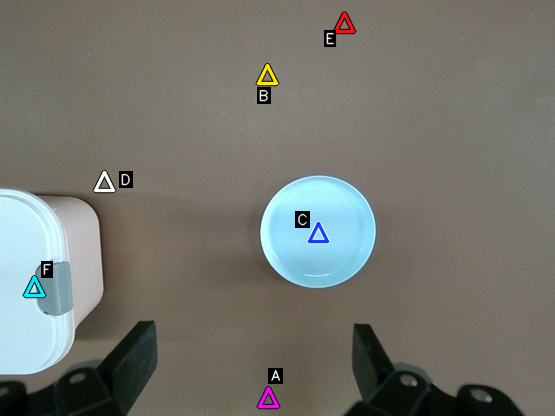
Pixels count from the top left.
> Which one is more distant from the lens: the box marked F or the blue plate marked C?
the blue plate
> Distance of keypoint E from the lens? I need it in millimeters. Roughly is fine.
499 millimetres
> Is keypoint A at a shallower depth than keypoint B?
no
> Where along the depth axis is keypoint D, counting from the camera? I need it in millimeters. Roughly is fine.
535 millimetres
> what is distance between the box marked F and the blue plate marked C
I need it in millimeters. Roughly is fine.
390 millimetres
